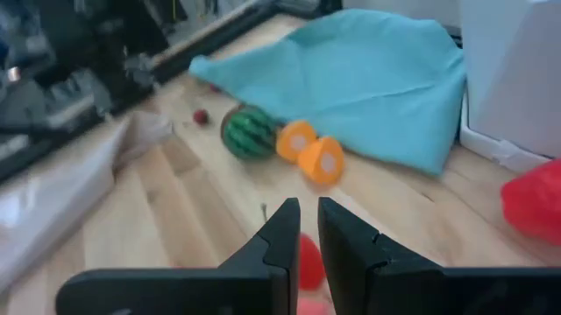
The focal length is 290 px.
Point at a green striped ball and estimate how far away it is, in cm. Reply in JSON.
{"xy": [250, 131], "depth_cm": 29.5}
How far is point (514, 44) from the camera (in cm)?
15.9
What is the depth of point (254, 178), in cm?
31.3
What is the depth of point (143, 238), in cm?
30.8
